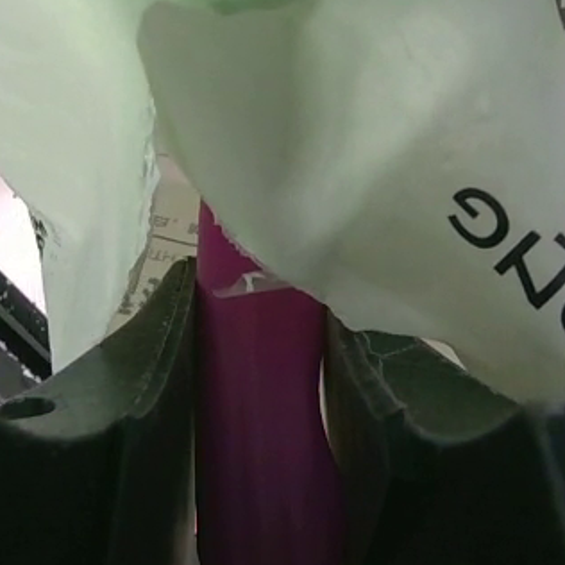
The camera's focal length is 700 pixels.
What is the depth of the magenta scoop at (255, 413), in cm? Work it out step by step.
Real span ≈ 1.9 cm
Edges: (199, 413), (320, 413)
Apparent span = 320 − 199 = 121 px
Distance = focal length × real span ÷ apparent span = 700 × 1.9 ÷ 121 = 11.0 cm
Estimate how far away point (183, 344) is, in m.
0.100
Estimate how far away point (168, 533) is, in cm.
8.2
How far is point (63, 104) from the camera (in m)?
0.093
